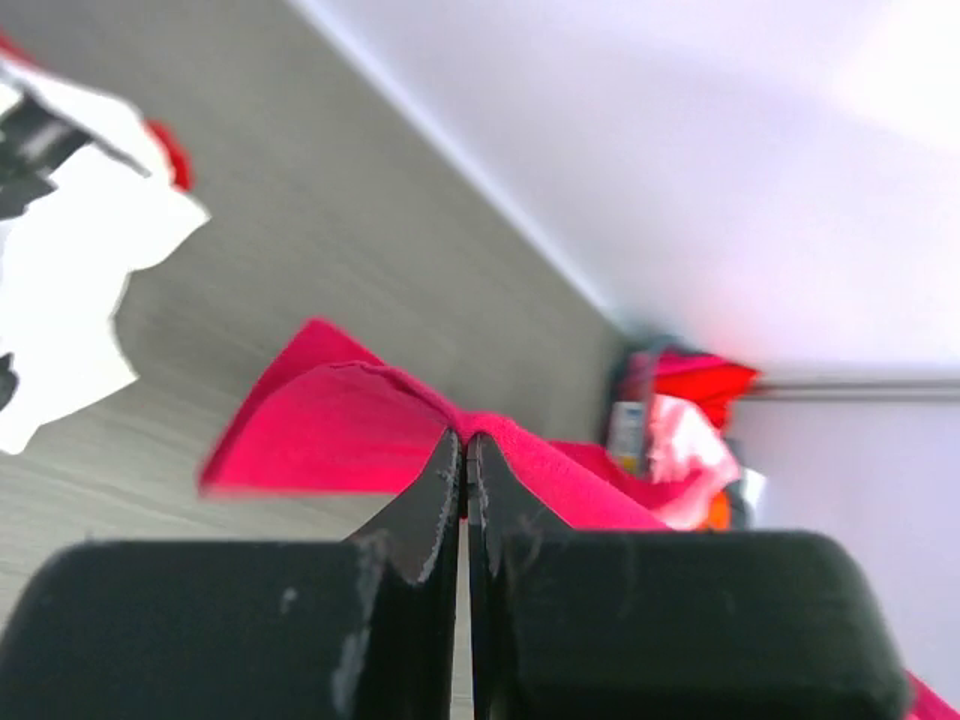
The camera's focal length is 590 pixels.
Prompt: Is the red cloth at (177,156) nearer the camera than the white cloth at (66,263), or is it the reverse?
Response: white cloth

